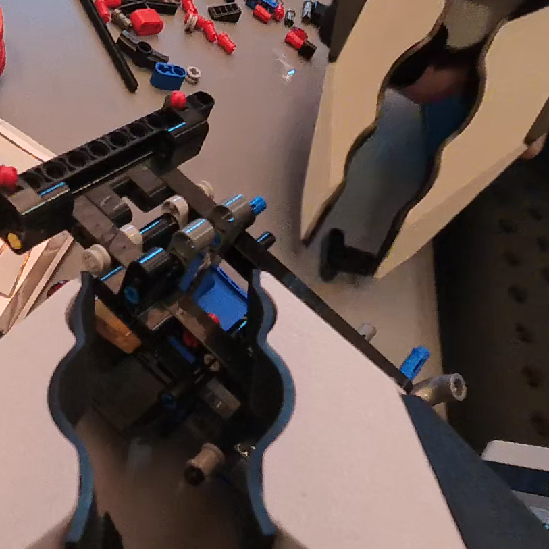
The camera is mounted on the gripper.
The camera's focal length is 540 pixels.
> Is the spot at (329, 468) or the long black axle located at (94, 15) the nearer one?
The spot at (329, 468).
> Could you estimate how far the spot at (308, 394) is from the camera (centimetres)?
9.4 cm.
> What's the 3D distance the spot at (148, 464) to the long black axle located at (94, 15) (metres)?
0.203 m.
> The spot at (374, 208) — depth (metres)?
0.286 m.
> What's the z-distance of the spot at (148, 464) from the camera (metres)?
0.157 m.
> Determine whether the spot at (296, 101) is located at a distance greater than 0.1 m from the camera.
Yes.
